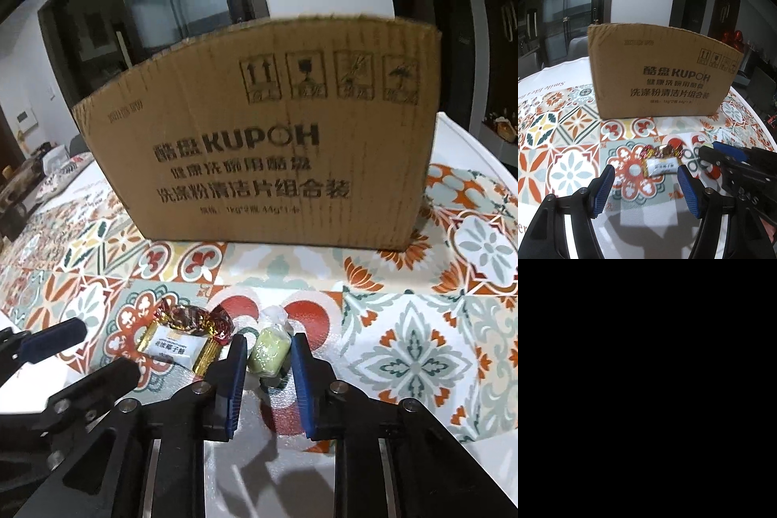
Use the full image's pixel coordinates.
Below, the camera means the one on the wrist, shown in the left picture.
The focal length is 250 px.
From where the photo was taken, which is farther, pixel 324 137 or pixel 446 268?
pixel 446 268

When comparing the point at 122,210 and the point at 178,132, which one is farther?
the point at 122,210

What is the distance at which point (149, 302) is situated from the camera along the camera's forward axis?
0.592 ft

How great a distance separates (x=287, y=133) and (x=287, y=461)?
0.549 feet

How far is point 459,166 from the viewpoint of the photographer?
0.22 m

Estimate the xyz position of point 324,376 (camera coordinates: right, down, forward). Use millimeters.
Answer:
(25, 45, 84)

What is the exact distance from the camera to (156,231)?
0.21 metres

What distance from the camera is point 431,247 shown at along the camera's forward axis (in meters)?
0.16

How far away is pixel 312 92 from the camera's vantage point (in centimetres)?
9.3

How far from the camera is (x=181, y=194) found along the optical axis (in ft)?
0.55

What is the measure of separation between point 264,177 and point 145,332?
131 millimetres

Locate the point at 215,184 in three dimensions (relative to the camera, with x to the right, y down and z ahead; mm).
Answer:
(-28, -48, 152)

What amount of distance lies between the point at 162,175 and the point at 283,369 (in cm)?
14.7

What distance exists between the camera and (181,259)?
0.20 m

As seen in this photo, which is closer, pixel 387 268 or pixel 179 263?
pixel 387 268

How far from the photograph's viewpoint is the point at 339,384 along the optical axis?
0.08m

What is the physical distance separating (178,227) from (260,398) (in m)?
0.15
